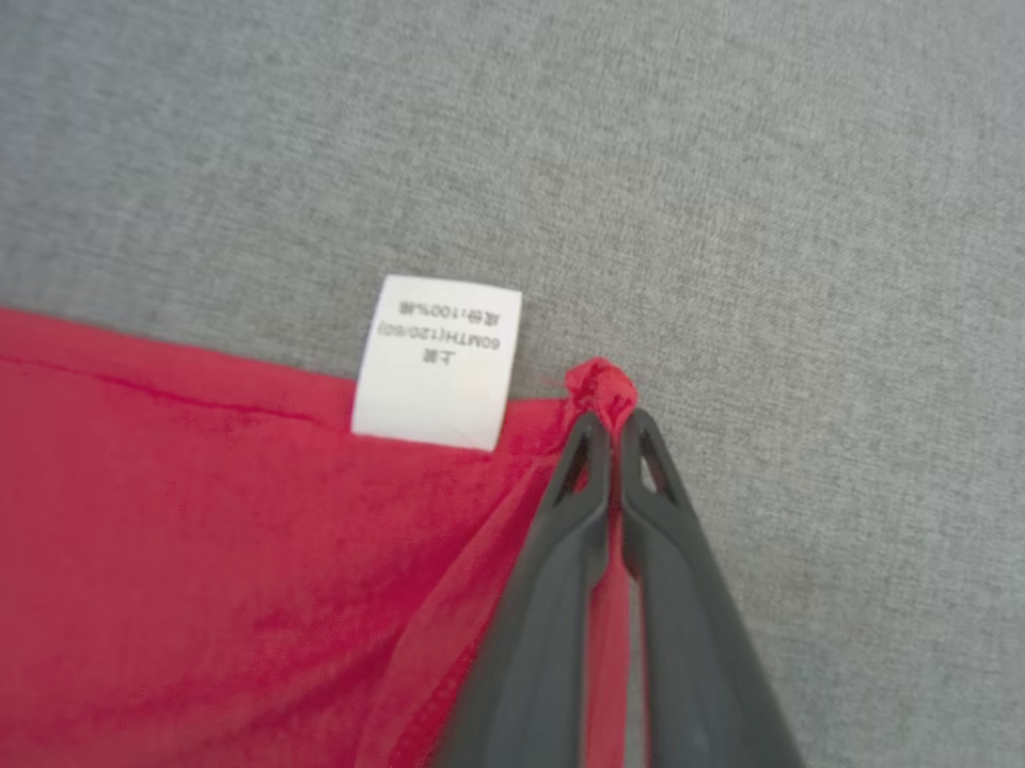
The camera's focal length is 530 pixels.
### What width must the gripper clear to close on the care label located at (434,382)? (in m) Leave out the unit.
0.027

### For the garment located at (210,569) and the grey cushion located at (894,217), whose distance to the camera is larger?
grey cushion

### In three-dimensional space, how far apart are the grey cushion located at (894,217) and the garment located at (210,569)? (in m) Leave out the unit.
0.170

